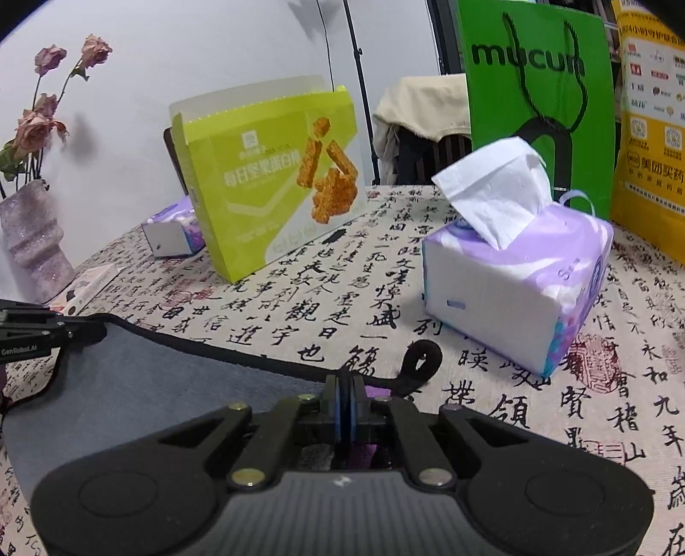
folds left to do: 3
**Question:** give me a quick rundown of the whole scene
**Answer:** A black gripper is in front of a table covered with a cloth printed with Chinese characters, with a grey dark-edged piece of material lying on it. Tissue packs and a yellow-green food box sit on the table, with green and yellow bags behind on the right. A vase of dusty pink flowers stands at the left against a pale wall.

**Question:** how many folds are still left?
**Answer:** There are 3 folds left to do.

**Question:** Estimate depth: the spot at pixel [206, 302].
**Answer:** 29.9cm.

**Question:** What distance is the spot at [141, 385] from the camera at?
**Answer:** 20.0cm.

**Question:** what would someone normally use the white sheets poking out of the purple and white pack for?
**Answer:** They're tissues, normally used for wiping hands, faces or small spills.

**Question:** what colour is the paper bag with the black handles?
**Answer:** The bag is bright green.

**Question:** I'd like to know the distance between the spot at pixel [491, 303] and the spot at [141, 385].
**Answer:** 24.7cm.

**Question:** Work out how far the spot at pixel [288, 163] is from the camera's viewpoint.
**Answer:** 30.6cm.

